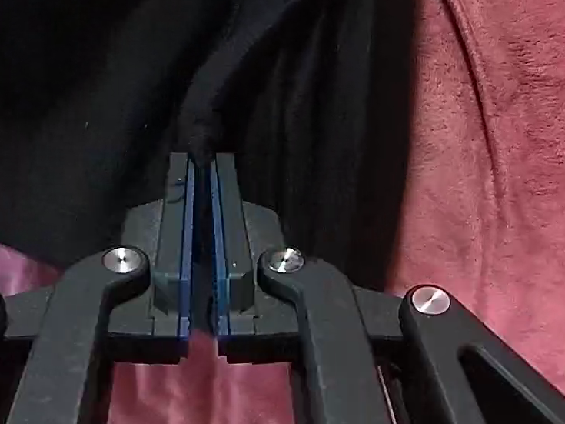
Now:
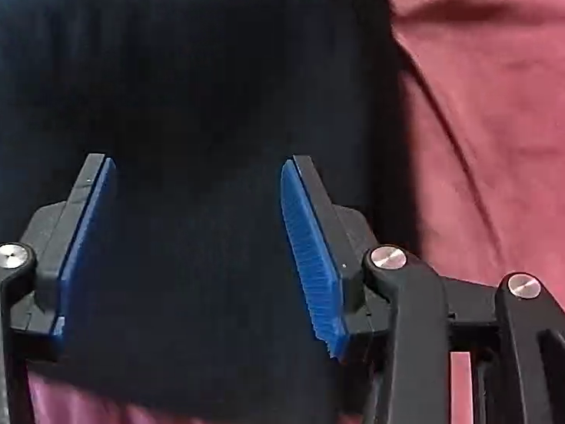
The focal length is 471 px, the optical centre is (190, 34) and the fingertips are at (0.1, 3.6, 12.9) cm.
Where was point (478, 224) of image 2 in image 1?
[481, 150]
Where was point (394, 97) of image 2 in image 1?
out of view
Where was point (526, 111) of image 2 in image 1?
[550, 38]
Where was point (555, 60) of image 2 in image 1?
out of view
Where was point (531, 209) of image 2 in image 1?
[541, 147]
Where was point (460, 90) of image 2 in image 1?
[480, 0]
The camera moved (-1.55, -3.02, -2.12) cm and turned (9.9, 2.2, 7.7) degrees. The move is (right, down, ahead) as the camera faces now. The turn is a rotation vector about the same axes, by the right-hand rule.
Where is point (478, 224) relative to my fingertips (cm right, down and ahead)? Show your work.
Match in image 1: (481, 150)
Lens distortion: too large to triangulate
Estimated depth ≈ 17.6 cm
Right of the camera ≈ 13.5 cm
Down from the camera ≈ 8.9 cm
From the fingertips = (right, down, depth) - fingertips = (13.5, 8.9, 17.6) - (0.1, 3.6, 12.9) = (13.4, 5.3, 4.7) cm
Is that point where the fingertips would close? no
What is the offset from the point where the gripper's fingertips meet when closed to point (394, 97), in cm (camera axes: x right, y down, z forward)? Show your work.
Match in image 1: out of view, so can't triangulate
Estimated depth ≈ 21.5 cm
Right of the camera ≈ 10.1 cm
Down from the camera ≈ 3.1 cm
From the fingertips = (right, down, depth) - fingertips = (10.1, 3.1, 21.5) - (0.1, 3.6, 12.9) = (10.0, -0.5, 8.6) cm
Is that point where the fingertips would close? no
